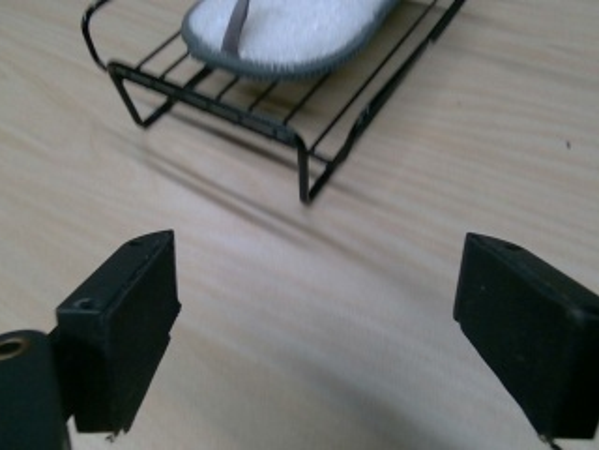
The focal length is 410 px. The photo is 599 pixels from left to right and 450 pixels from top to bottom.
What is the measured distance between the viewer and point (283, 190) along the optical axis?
0.193 metres

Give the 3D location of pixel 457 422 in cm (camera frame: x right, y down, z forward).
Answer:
(5.2, 6.6, 13.8)

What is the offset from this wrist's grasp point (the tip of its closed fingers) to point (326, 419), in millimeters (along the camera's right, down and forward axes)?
(7, 60, 26)

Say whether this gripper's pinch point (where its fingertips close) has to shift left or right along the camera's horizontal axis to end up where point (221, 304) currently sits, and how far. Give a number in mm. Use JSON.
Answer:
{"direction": "left", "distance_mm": 34}

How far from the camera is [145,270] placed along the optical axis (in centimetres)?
7.7

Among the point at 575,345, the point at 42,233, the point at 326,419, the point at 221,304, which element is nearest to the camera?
the point at 575,345

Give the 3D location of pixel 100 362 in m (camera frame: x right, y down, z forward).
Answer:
(-0.032, 0.022, 0.064)

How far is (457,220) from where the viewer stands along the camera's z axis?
18.0 centimetres

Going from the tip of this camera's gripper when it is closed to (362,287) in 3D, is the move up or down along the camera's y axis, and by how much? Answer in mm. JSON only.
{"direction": "down", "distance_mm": 19}

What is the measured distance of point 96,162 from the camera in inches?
8.17

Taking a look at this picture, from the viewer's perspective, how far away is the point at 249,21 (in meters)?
0.190

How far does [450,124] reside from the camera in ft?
0.694

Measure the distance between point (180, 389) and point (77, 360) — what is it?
0.090 metres

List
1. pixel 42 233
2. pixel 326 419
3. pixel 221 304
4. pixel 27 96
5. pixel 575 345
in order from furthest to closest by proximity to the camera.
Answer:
1. pixel 27 96
2. pixel 42 233
3. pixel 221 304
4. pixel 326 419
5. pixel 575 345

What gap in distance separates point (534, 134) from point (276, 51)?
132mm

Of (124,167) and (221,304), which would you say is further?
(124,167)

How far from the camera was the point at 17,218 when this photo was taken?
19.0 cm

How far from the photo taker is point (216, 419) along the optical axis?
14.0 centimetres

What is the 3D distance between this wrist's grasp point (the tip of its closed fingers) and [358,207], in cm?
7.9

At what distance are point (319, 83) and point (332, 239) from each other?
10.2 cm

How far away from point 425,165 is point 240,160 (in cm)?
9.0

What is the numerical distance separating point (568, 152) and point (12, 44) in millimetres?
349

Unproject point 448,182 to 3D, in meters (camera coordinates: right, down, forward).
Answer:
(0.068, -0.019, 0.191)

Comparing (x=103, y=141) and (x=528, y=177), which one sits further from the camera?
(x=103, y=141)

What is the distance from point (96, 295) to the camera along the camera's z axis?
0.219ft

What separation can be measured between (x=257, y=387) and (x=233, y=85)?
0.169 m

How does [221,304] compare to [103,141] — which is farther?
[103,141]
